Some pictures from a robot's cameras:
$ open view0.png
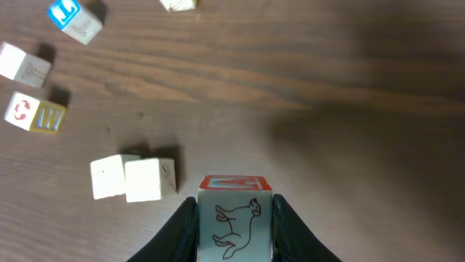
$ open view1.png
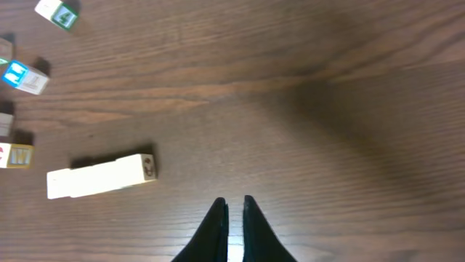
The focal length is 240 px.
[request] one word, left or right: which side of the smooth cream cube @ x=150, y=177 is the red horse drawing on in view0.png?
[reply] right
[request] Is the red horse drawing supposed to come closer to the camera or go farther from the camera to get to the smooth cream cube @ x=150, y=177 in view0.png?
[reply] farther
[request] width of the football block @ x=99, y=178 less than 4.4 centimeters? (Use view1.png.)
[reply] yes
